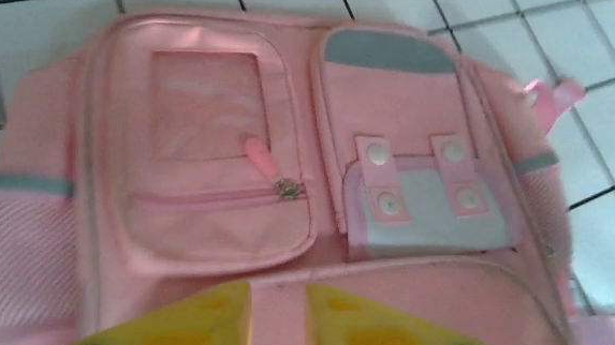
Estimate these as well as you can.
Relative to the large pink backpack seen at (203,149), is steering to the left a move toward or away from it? toward
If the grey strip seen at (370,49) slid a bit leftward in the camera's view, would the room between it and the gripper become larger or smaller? smaller
